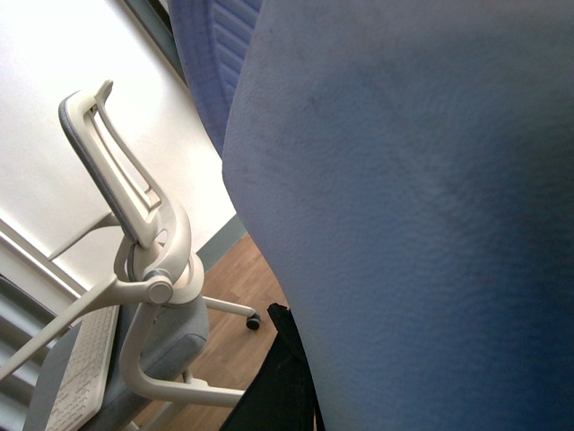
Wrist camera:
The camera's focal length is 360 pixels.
> Is pixel 144,373 less than 50 in out from the lens? Write 1 for yes and 0 for no.
1
> Is pixel 504,51 less than 4 in out from the lens? Write 1 for yes and 0 for no.
1
> Is pixel 375,57 less than 4.7 in out from the lens? Write 1 for yes and 0 for no.
1
